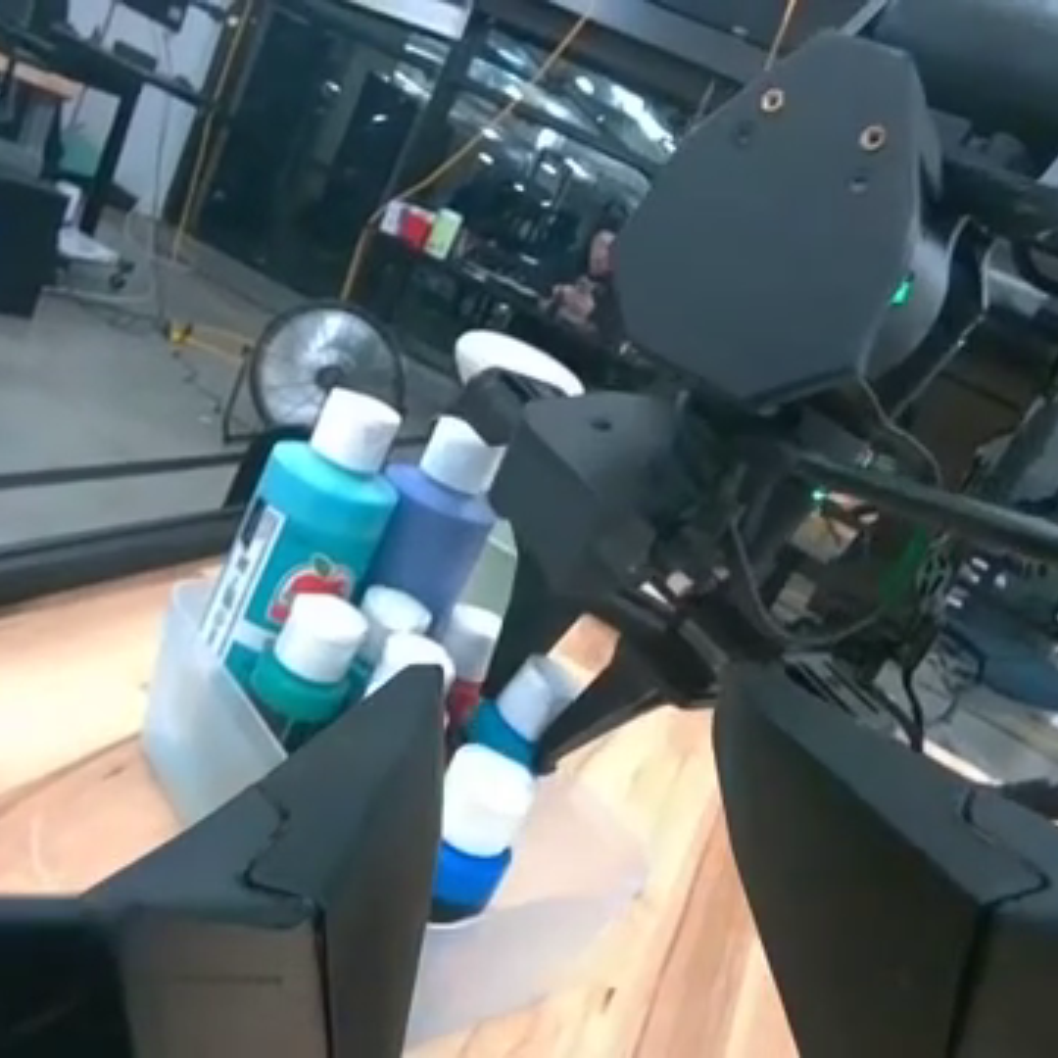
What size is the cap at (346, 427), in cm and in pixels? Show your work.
Real size ≈ 2.7 cm
Opposite edges: (318, 415), (388, 446)
Size in pixels = √((388 - 318)² + (446 - 415)²) = 77 px
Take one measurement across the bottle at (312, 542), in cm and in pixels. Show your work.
Real size ≈ 4.7 cm
Opposite edges: (244, 513), (365, 566)
Size in pixels = √((365 - 244)² + (566 - 513)²) = 132 px
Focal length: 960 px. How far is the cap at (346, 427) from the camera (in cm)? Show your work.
Distance = focal length × real size / size in pixels = 960 × 2.7 / 77 = 33.7 cm
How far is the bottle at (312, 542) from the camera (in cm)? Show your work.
Distance = focal length × real size / size in pixels = 960 × 4.7 / 132 = 34.2 cm
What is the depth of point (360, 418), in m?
0.34
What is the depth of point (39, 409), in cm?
289.2
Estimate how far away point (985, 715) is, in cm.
353.7
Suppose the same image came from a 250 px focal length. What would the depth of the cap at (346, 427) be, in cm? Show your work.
Distance = focal length × real size / size in pixels = 250 × 2.7 / 77 = 8.8 cm
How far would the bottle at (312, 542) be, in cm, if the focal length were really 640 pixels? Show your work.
Distance = focal length × real size / size in pixels = 640 × 4.7 / 132 = 22.8 cm
